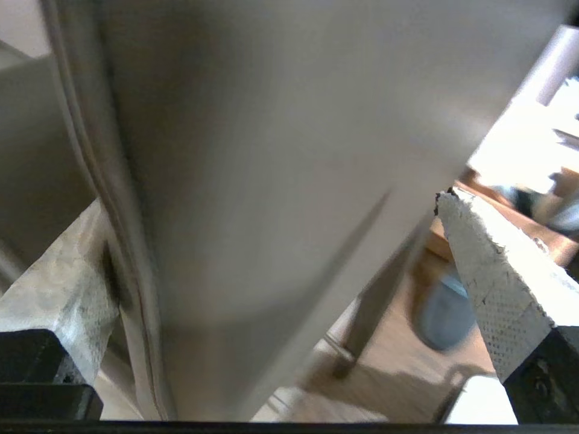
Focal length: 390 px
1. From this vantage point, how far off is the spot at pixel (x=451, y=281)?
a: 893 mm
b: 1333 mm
a
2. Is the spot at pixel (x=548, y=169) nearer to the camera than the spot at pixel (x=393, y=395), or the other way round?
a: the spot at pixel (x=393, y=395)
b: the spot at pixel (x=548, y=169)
a
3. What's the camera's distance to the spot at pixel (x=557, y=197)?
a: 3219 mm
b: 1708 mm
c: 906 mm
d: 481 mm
c
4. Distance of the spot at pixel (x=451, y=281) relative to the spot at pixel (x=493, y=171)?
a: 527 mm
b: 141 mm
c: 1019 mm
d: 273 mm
d
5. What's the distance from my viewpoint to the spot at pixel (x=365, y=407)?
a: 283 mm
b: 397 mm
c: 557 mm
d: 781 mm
d
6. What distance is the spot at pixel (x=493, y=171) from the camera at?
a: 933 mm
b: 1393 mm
a
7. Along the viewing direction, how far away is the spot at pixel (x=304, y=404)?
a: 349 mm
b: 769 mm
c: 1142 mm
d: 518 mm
b
